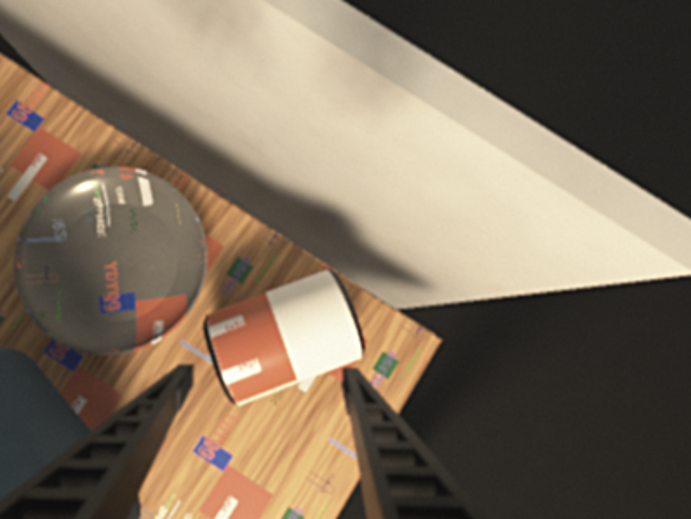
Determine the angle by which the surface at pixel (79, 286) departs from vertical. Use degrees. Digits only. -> 90
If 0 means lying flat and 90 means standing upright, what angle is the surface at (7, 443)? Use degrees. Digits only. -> 90
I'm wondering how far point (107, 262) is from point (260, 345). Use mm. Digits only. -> 166
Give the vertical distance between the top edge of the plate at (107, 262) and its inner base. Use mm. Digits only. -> 17
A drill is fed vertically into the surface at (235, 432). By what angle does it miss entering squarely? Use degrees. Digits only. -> 0
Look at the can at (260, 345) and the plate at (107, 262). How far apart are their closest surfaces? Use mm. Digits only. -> 17
